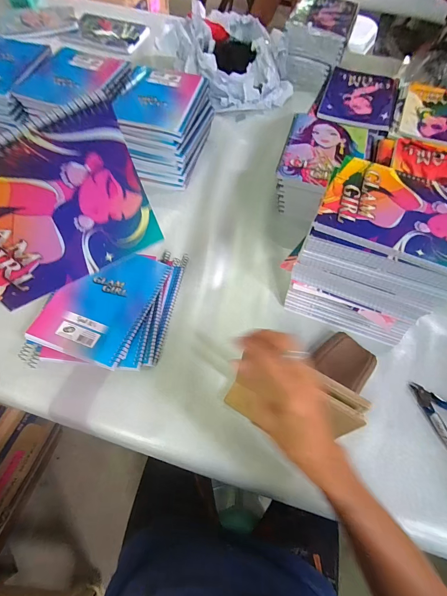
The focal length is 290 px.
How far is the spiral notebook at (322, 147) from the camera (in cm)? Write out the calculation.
Endpoints: (288, 135), (365, 156)
Actual size ≈ 15.2 cm
Size in the image = √((365 - 288)² + (156 - 135)²) = 80 px
Depth = focal length · actual size / size in the image = 290 · 15.2 / 80 = 55.1 cm
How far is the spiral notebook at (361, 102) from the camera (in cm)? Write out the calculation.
Endpoints: (323, 92), (395, 106)
Actual size ≈ 15.6 cm
Size in the image = √((395 - 323)² + (106 - 92)²) = 73 px
Depth = focal length · actual size / size in the image = 290 · 15.6 / 73 = 62.0 cm
